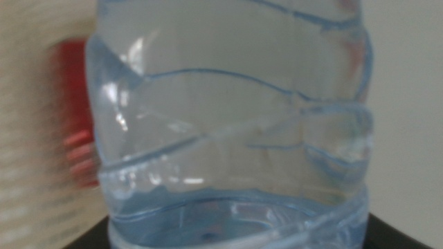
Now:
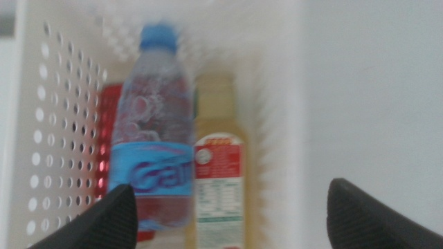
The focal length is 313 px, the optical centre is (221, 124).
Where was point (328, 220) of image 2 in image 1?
on the gripper
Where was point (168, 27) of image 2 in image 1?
out of view
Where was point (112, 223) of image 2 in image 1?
on the gripper
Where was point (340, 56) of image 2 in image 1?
out of view
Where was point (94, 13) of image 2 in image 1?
out of view
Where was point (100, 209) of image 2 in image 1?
on the gripper
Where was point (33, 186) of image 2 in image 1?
out of view
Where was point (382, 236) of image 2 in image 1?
on the gripper
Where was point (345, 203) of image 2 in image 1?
on the gripper
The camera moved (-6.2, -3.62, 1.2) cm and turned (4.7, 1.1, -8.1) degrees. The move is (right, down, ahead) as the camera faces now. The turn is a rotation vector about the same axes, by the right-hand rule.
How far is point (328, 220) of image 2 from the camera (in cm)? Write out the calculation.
Match in image 1: it moves with the camera, so can't triangulate
Depth by eye ~ 11.8 cm
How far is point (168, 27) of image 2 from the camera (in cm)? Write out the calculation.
Match in image 1: out of view, so can't triangulate
Depth by eye ~ 26.2 cm
